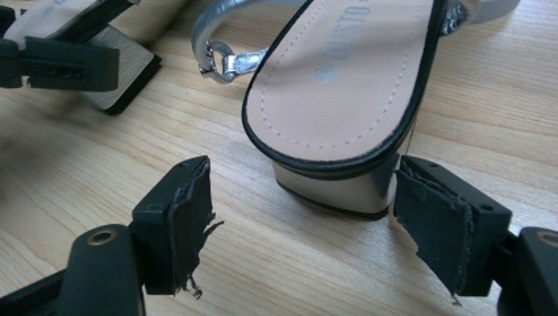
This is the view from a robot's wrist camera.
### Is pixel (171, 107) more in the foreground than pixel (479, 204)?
No.

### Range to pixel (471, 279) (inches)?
It's about 3 in away.

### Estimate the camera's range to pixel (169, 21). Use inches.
Its depth is about 8 in.

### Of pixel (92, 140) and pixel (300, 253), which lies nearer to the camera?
Pixel (300, 253) is nearer the lens.

